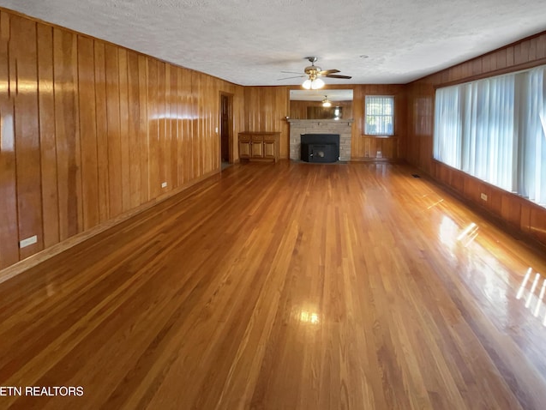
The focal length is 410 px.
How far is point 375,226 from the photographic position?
202 inches

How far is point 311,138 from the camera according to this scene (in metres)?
12.6

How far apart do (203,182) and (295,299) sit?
586 cm

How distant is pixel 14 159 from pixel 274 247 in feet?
8.33

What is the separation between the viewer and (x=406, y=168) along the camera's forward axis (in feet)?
34.9

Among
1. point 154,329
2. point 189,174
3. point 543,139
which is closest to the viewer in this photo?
point 154,329

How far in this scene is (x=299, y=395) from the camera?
1967 mm

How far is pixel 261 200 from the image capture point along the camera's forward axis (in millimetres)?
6695

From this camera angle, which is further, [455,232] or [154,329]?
[455,232]

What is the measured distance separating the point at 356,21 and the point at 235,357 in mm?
3520

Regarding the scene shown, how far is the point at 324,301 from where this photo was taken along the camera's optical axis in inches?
119

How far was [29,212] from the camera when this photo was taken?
3765 mm

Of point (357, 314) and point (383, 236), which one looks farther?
point (383, 236)

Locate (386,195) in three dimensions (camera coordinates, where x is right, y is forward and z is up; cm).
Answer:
(199, 718, 17)

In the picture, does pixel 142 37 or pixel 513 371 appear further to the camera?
pixel 142 37

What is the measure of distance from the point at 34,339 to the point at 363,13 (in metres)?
3.79

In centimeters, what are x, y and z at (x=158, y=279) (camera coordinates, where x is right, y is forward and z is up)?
(-97, 345, -63)

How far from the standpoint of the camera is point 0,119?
340 centimetres

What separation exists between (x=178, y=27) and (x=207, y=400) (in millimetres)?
3826

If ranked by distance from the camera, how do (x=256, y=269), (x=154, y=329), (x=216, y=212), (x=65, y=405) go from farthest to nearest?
(x=216, y=212)
(x=256, y=269)
(x=154, y=329)
(x=65, y=405)

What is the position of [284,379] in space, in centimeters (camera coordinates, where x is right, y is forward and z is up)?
(6, 210, -90)

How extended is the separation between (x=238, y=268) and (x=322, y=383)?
1.77m

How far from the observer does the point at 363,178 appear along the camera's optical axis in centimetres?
901
